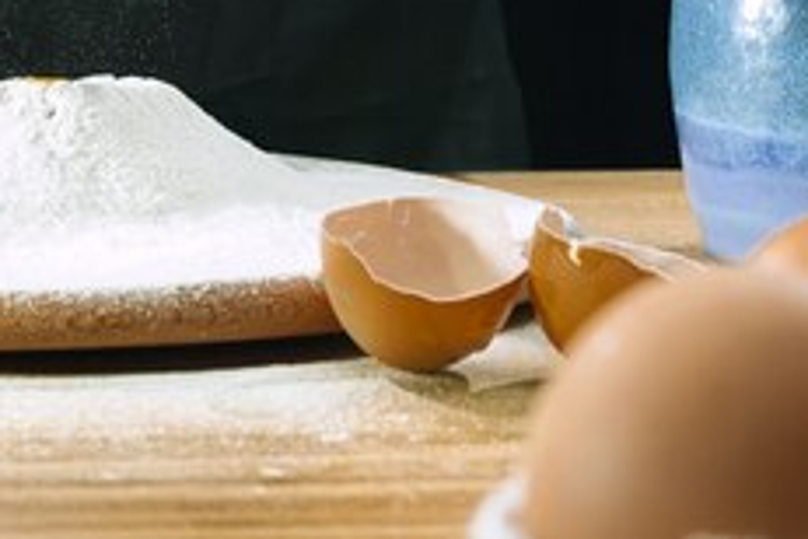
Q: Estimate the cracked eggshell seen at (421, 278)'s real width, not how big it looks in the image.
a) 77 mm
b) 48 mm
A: b
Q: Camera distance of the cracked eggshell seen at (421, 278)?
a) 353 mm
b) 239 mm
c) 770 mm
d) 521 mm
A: c
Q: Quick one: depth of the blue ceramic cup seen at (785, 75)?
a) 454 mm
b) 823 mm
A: b
